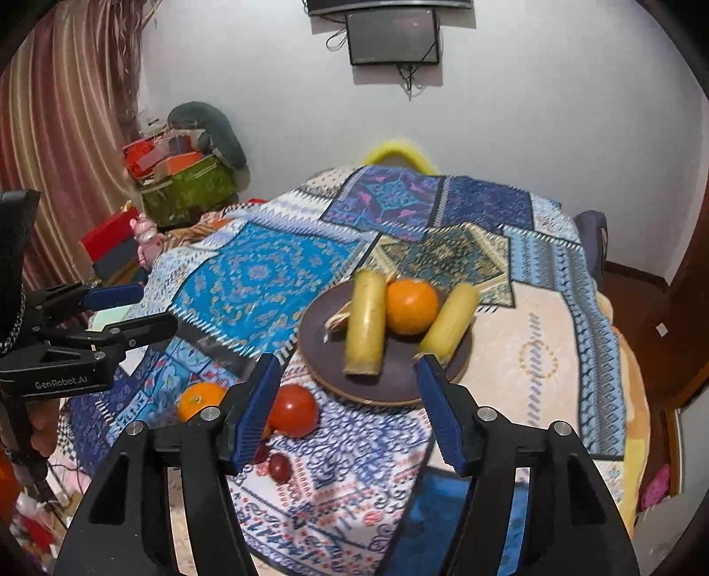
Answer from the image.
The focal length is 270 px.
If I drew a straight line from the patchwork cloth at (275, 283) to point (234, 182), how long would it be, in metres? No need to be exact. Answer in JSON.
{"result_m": 1.51}
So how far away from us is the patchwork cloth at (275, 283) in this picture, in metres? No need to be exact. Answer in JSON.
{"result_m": 0.38}
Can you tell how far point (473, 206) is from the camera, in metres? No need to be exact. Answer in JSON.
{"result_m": 0.48}
